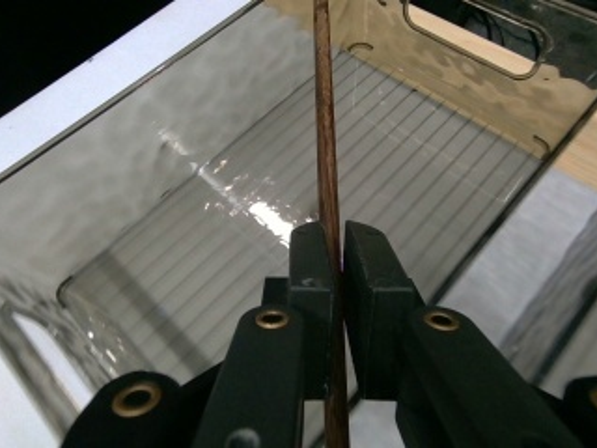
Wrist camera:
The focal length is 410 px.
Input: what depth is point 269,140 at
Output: 0.250 m
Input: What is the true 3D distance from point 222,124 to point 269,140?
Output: 0.031 m
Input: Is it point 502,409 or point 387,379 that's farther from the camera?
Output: point 387,379
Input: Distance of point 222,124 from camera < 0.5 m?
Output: yep
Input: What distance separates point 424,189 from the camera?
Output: 0.230 m
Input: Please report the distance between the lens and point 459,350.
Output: 0.061 m
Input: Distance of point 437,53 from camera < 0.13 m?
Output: nope
